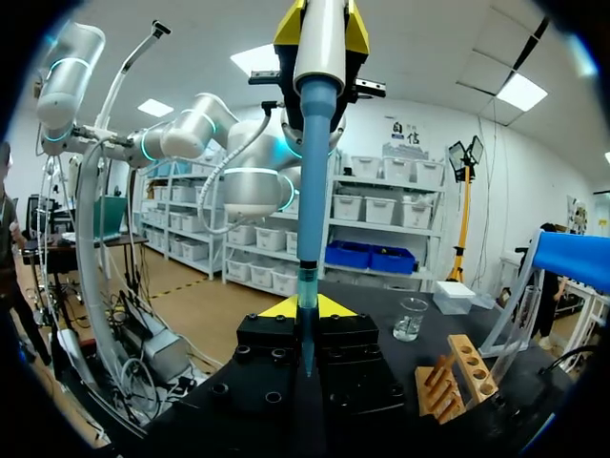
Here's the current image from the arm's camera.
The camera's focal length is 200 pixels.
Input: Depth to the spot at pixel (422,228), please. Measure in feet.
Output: Looks like 5.5 feet.
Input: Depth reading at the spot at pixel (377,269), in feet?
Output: About 5.6 feet from the camera.
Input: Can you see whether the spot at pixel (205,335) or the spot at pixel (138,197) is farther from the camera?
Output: I'd go with the spot at pixel (138,197).
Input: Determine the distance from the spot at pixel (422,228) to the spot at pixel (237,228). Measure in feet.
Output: Roughly 6.4 feet in a straight line.
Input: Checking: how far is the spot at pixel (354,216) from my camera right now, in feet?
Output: I'd estimate 6.2 feet.
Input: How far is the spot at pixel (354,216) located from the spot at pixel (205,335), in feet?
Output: Around 5.5 feet, point to point.
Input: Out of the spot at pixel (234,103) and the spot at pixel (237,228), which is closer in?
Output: I'd say the spot at pixel (237,228).
